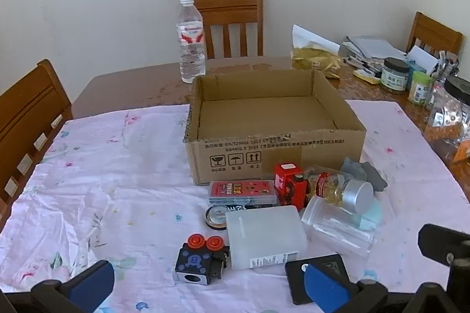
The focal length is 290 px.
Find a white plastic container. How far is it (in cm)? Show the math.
Pixel: (268, 236)
Edge pixels: (229, 241), (304, 232)
Size in the image = sqrt((304 - 229)^2 + (241 - 232)^2) = 76 px
Physical size: about 8.2 cm
Depth = focal length * physical size / size in the image = 290 * 8.2 / 76 = 31.3 cm
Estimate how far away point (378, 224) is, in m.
0.33
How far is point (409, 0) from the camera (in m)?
1.08
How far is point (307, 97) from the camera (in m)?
0.57
